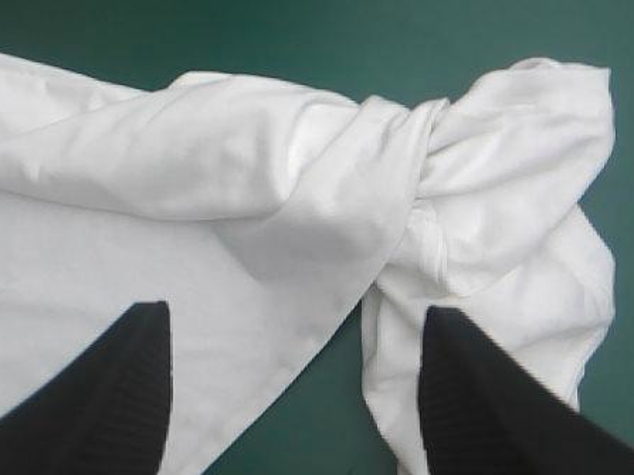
Can you tell how far the knotted gather @ (403,146) is from the camera? I need it in cm. Round it.

Roughly 33cm.

From where this photo was taken, how far away is pixel (444,420)? I need it in cm. Round it.

Somewhere near 11cm.

Less than 20cm from the camera: is that where pixel (138,287) is? Write 1 for yes and 0 for no.

0

Would pixel (179,238) be more than 60cm from the camera in this shot? Write 1 for yes and 0 for no.

0

What's the front-to-back distance from pixel (19,453) to pixel (260,63), relative to the camera? I need it in cm. Round it.

Close to 34cm.

How far apart are the knotted gather @ (403,146) and pixel (138,287) in real space, point to point? I need it in cm. Round it.

Looks like 17cm.

What depth would a depth sensor at the camera report for pixel (153,176)? I need it in cm. Round it.

It's roughly 39cm from the lens.

Please report the distance between the lens and pixel (531,240). I need it in cm. Round it.

The camera is 35cm from pixel (531,240).

